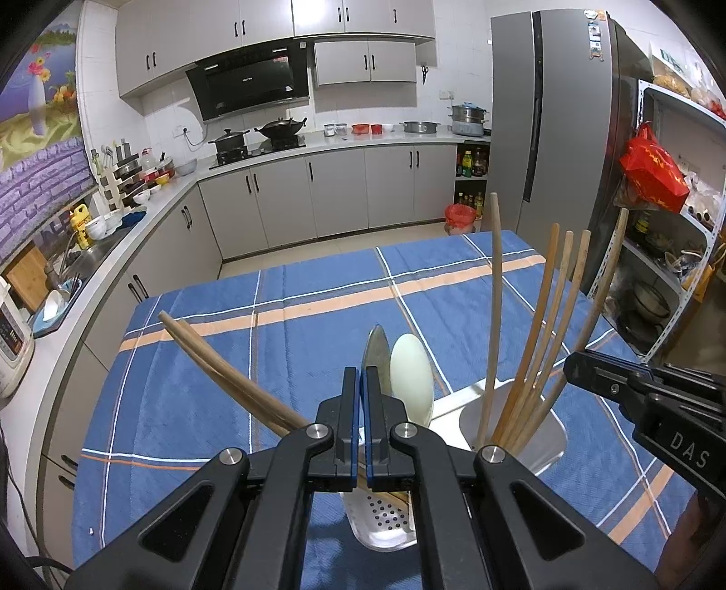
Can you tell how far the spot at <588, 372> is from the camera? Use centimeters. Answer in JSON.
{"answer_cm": 10.8}

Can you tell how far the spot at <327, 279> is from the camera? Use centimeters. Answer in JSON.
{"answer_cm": 44.5}

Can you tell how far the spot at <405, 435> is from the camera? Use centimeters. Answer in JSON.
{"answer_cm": 7.5}

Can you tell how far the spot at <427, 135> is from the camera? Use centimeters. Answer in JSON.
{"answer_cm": 190.6}

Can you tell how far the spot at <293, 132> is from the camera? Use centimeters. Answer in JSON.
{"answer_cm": 175.5}

